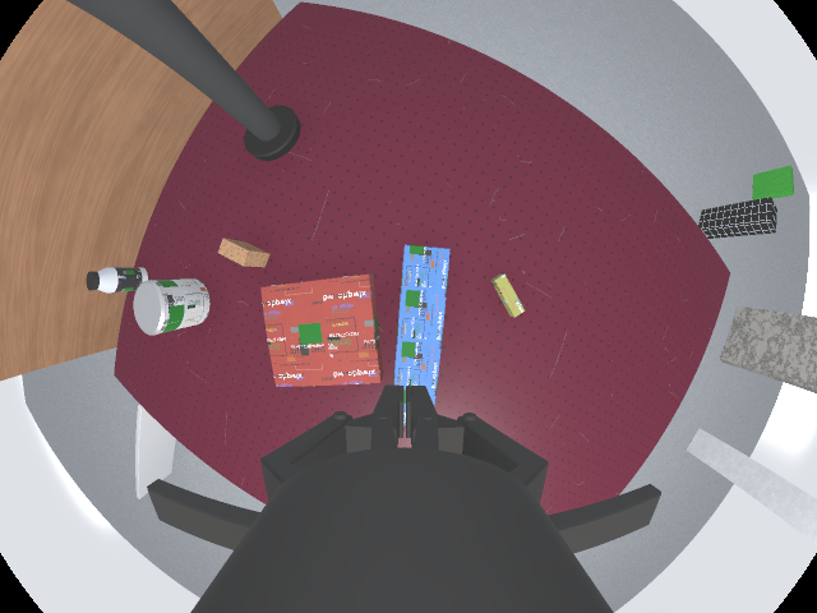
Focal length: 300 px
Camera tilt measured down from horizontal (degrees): 85°
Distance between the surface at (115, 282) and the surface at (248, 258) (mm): 277 mm
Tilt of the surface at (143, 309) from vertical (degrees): 90°
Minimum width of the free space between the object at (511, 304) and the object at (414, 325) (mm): 65 mm
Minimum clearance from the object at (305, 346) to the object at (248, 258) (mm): 30 mm
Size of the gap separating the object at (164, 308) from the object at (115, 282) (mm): 99 mm
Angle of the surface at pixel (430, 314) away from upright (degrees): 90°
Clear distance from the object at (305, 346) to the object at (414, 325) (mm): 17 mm
